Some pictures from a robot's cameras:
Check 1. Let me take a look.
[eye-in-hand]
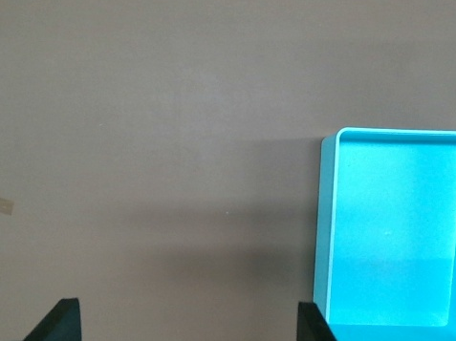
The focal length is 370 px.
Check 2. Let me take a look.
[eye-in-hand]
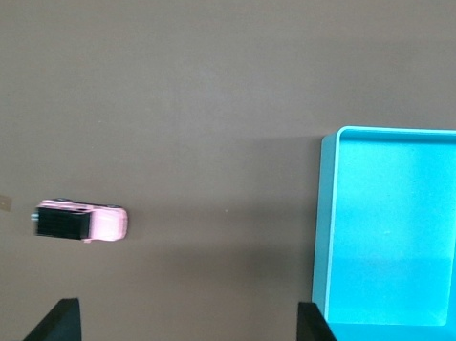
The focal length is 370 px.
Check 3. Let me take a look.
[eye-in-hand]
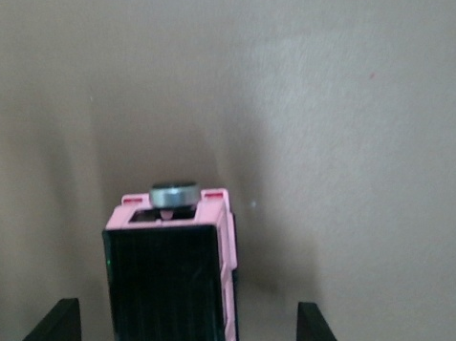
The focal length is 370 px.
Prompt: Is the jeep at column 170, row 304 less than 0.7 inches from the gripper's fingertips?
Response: no

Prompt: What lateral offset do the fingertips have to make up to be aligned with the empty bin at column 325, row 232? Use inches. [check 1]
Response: 6.6 inches right

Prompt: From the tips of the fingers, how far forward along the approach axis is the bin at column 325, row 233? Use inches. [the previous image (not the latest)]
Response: 13.3 inches

